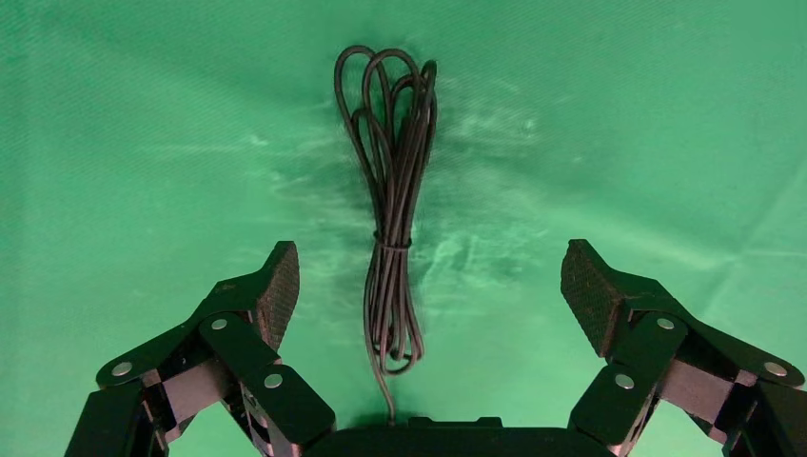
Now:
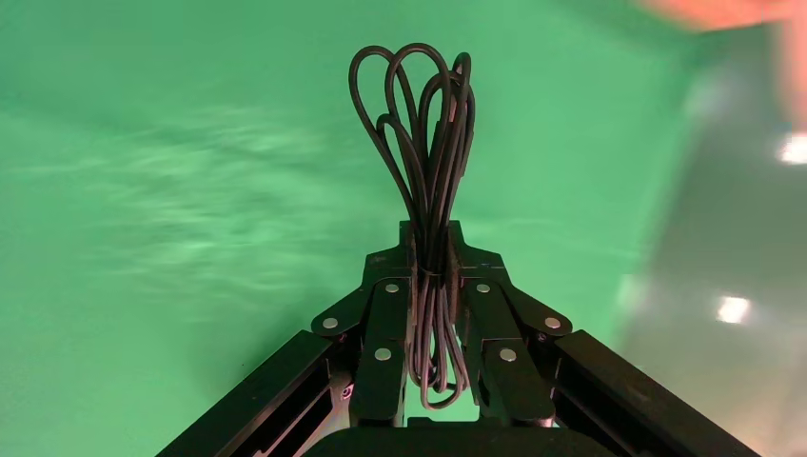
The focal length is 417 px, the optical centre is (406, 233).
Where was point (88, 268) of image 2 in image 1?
[233, 264]
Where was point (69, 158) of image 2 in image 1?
[220, 122]
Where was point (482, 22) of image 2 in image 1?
out of view
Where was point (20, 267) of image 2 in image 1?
[158, 258]
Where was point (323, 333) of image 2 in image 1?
on the gripper
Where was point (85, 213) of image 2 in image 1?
[233, 195]
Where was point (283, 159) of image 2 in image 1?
[485, 134]
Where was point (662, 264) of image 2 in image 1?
out of view
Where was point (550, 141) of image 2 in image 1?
out of view
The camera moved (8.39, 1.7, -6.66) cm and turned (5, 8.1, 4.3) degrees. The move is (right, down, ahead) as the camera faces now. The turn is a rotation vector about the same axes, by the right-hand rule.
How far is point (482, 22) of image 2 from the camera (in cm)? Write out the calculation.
Match in image 1: out of view, so can't triangulate
Depth by eye ≈ 27.7 cm
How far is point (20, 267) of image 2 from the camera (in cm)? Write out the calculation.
Match in image 1: (158, 258)
Lens distortion: small
Without the rotation = (158, 258) rotated by (-5, -8.1, -4.3) degrees = (71, 323)
Disparity in y = 323 − 267 = 56 px
Pixels from centre = 323 − 233 = 90 px
Depth = (focal length × move down − pixels from centre × move ahead) ÷ disparity = (417 × 1.7 − 90 × (-6.66)) ÷ 56 = (708.9 − (-599.4)) ÷ 56 = 1308.3 ÷ 56 = 23.4 cm
